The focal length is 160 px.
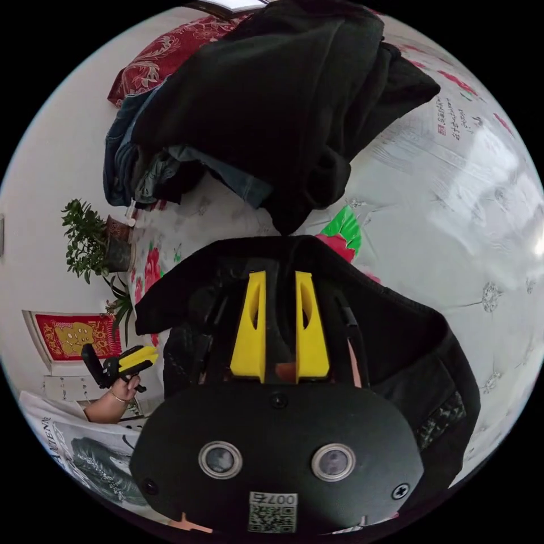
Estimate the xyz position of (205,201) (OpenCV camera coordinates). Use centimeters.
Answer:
(-17.4, -19.8, 36.6)

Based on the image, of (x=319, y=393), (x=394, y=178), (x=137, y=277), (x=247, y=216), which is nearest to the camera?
(x=319, y=393)

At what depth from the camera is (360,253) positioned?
0.183m

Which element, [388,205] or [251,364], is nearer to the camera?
[251,364]

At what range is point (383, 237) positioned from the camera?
0.168 metres

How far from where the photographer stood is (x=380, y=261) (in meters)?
0.170

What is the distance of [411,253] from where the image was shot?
0.149 m

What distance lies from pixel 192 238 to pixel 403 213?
17.46 inches

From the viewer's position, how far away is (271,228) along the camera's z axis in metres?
0.256

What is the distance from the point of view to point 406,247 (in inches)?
6.02

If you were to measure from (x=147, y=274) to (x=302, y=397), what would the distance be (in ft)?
2.615

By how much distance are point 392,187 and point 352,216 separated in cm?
7.7

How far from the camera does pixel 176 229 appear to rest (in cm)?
44.4

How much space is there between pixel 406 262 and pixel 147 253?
34.88 inches

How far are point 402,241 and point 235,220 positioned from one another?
11.30 inches

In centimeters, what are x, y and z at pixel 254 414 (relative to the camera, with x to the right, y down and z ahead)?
(-0.6, 4.4, 4.0)

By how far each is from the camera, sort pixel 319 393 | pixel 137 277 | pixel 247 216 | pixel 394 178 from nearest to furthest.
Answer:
pixel 319 393 → pixel 394 178 → pixel 247 216 → pixel 137 277

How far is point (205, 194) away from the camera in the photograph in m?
0.370

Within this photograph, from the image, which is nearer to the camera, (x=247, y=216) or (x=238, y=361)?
(x=238, y=361)

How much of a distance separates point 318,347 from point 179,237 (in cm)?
49.7

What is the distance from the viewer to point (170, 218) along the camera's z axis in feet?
1.580

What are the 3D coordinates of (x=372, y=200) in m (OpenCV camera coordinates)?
(0.136, -0.104, 0.175)

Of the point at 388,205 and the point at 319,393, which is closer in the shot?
the point at 319,393
